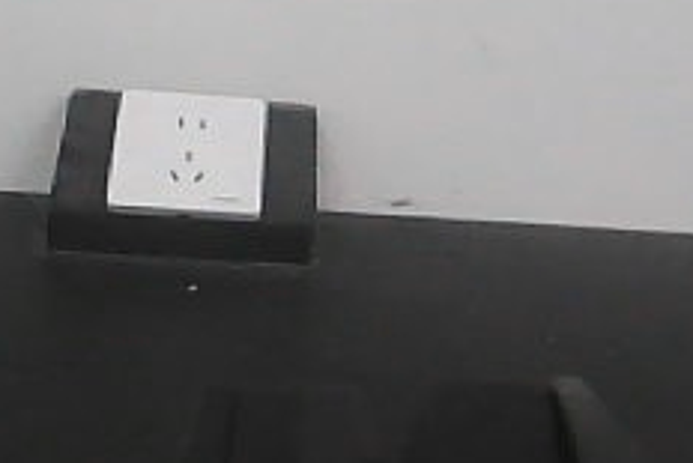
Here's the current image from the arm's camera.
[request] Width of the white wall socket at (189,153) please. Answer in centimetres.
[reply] 8.4 centimetres.
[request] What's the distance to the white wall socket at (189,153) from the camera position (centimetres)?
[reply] 83.0 centimetres.
